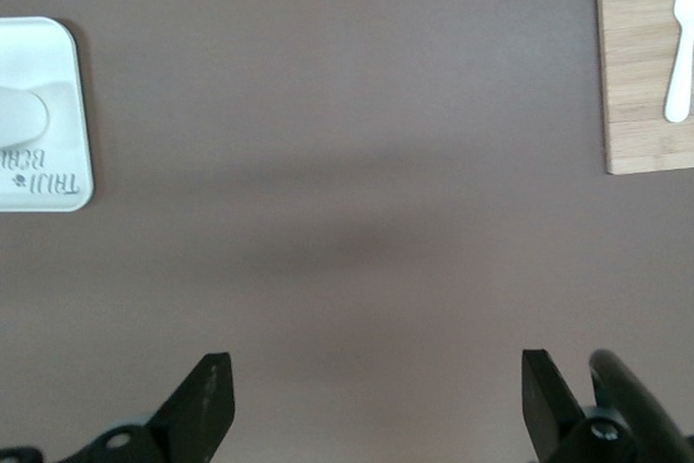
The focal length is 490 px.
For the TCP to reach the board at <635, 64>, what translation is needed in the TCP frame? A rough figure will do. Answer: Right: 241 mm, up: 137 mm and forward: 343 mm.
